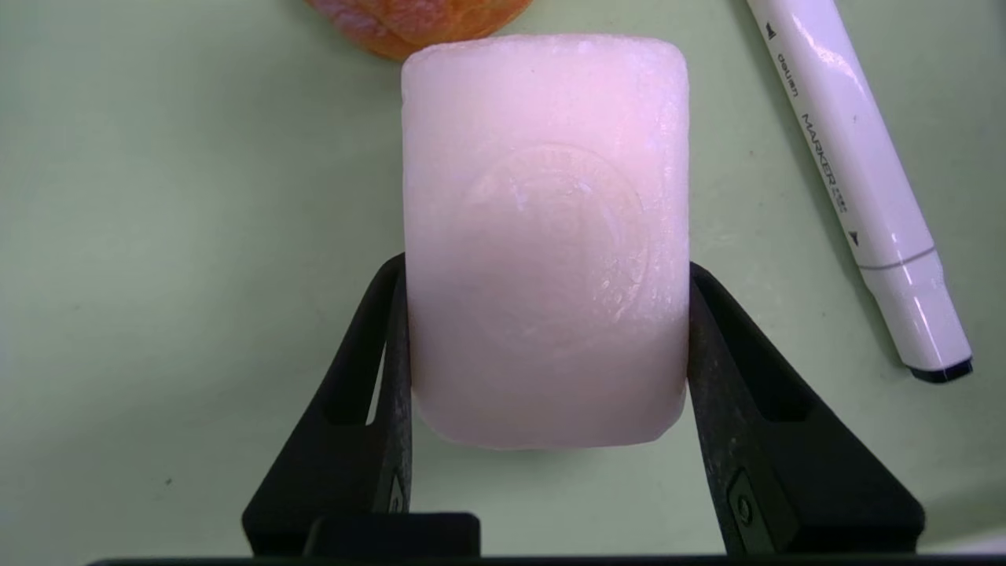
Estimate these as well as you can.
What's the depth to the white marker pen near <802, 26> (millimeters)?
I'd say 129 mm.
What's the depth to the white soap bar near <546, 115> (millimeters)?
I'd say 101 mm.
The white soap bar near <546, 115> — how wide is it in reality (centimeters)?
It measures about 6.1 cm.
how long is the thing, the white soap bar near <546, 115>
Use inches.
Probably 3.4 in.
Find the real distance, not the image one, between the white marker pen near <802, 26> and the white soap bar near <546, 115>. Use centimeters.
About 8.1 cm apart.
